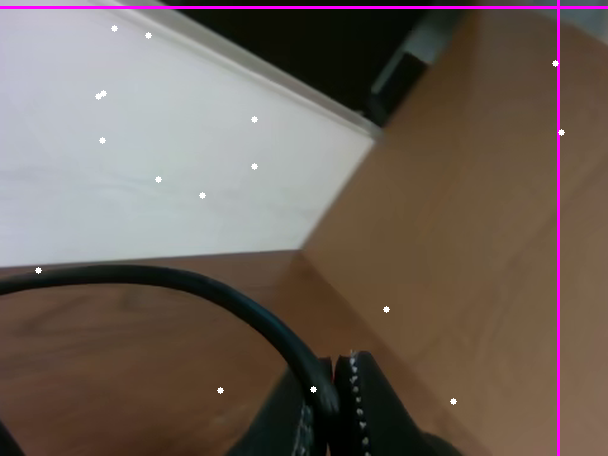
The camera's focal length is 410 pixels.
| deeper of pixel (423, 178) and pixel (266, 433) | pixel (423, 178) |
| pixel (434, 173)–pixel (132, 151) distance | 0.628m |
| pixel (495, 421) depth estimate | 0.845m |
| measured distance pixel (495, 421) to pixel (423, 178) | 0.550m |
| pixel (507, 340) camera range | 0.828m |
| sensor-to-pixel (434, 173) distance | 0.908m |
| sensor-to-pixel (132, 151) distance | 0.560m |
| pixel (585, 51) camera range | 0.740m |
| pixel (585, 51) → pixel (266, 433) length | 0.943m |
